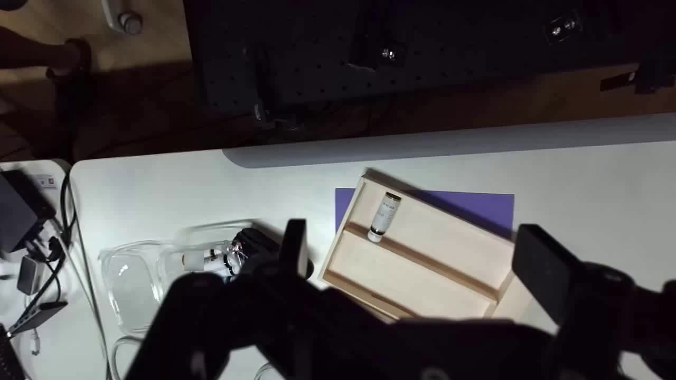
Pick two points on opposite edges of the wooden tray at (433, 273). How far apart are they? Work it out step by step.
Actual size ≈ 28.9 cm
Opposite edges: (338, 230), (520, 314)
Size in pixels = √((520 − 338)² + (314 − 230)²) = 200 px
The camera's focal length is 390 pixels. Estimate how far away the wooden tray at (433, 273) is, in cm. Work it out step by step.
Depth = focal length × actual size ÷ size in pixels = 390 × 28.9 ÷ 200 = 56.4 cm
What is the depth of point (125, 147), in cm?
158.0
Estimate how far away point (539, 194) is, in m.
0.536
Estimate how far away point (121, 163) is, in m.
0.673
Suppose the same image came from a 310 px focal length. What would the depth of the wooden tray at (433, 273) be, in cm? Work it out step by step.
Depth = focal length × actual size ÷ size in pixels = 310 × 28.9 ÷ 200 = 44.8 cm
